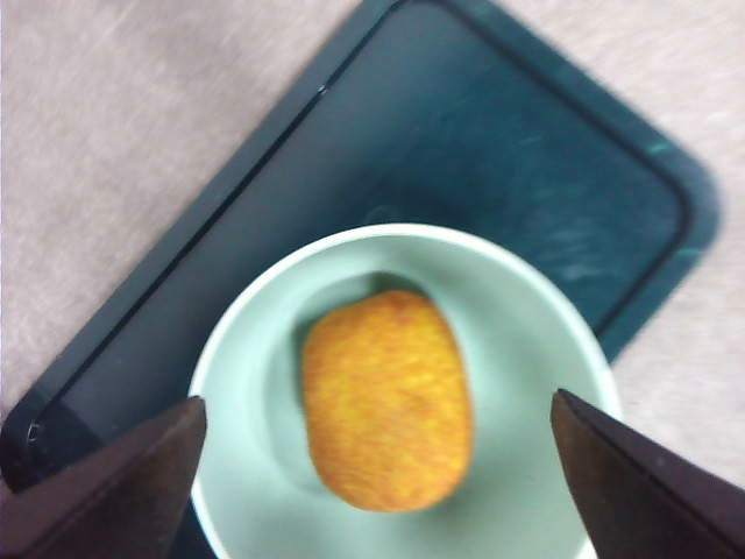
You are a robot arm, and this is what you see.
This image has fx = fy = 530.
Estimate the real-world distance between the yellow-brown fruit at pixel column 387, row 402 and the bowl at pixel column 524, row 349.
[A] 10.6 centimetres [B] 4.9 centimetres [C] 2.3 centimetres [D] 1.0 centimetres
B
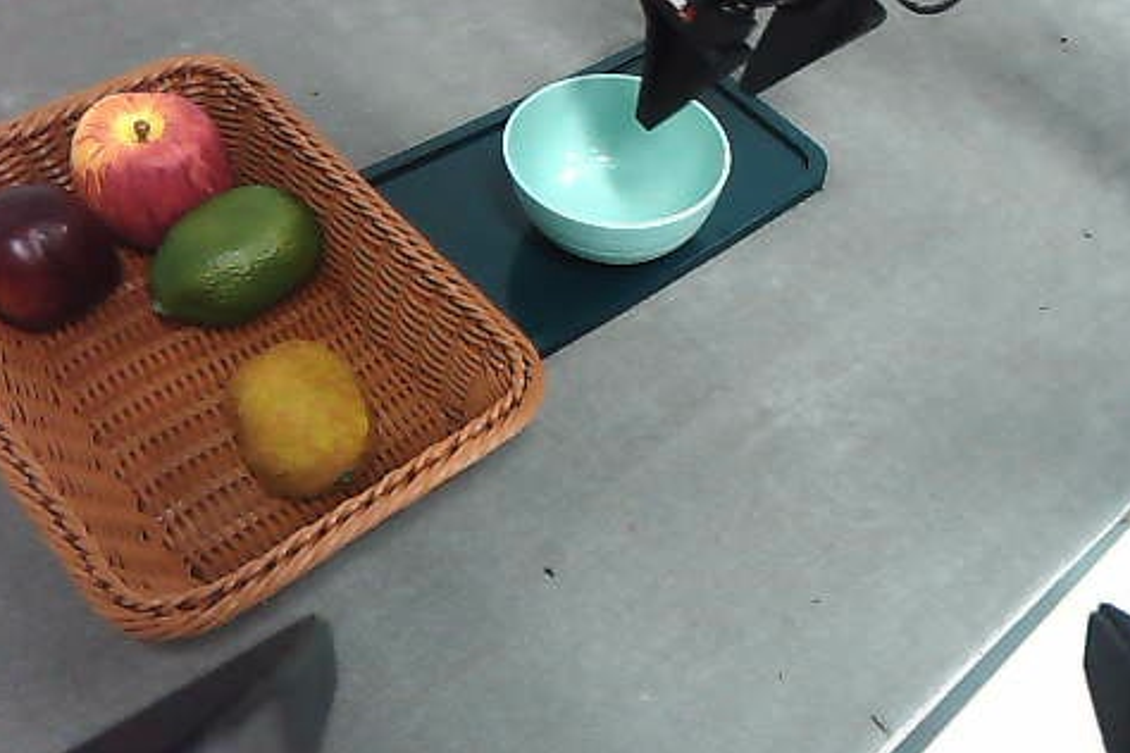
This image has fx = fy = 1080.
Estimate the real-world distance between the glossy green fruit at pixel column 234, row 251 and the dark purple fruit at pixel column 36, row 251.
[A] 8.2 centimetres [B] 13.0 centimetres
A
